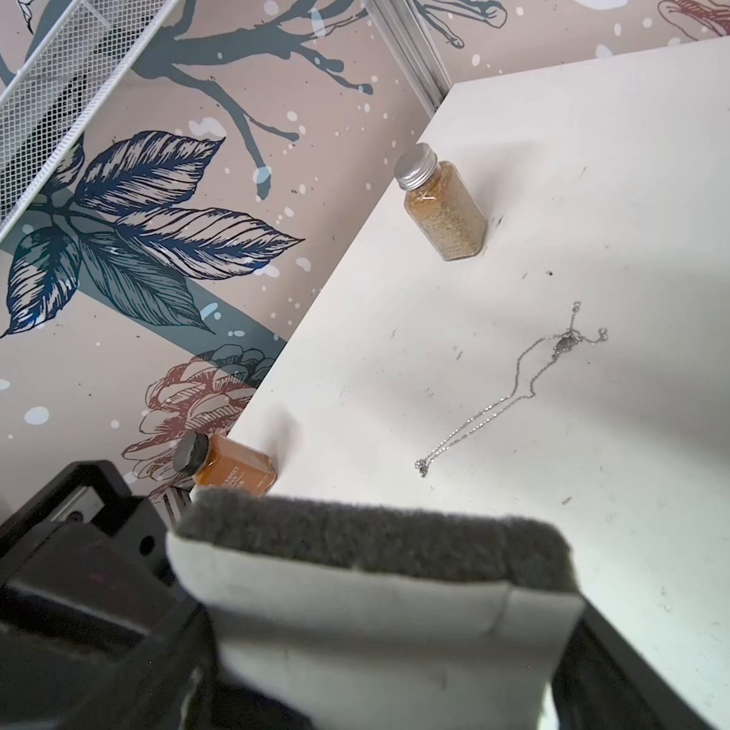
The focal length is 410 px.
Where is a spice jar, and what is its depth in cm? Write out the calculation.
Pixel: (443, 208)
Edges: (408, 150), (470, 255)
Size in pixels = √((470 - 408)² + (255 - 150)²) = 122 px
True size ≈ 11.8 cm
Depth = focal length × true size / size in pixels = 410 × 11.8 / 122 = 39.7 cm
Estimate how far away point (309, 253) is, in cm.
65.3
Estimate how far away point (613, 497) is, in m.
0.275
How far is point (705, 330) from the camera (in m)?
0.285
